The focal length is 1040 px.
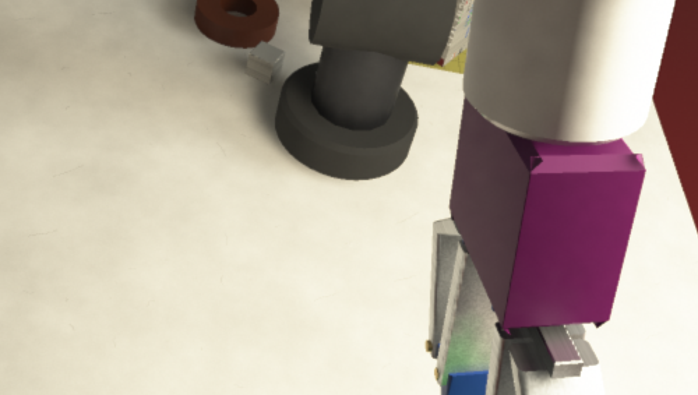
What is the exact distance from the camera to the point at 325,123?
804 mm

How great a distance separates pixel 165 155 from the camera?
793 mm

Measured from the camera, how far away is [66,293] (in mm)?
689

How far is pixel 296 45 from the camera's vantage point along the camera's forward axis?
92.1 centimetres

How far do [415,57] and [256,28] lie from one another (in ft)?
0.639

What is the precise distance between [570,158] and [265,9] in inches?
26.77

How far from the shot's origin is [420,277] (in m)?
0.763

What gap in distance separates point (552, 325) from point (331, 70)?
0.503 m

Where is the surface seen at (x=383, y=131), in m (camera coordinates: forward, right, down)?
(0.811, 0.027, -0.051)

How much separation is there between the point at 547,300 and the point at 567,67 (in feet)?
0.227

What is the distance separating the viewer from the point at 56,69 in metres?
0.833

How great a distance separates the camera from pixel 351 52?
0.756 m

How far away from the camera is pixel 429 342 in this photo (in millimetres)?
385

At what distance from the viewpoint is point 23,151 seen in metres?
0.766

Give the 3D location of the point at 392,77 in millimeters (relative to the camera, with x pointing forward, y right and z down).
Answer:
(777, 33, -90)

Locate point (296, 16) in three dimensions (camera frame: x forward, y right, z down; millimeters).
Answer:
(950, -48, -165)

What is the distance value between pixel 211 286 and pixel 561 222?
1.545 ft
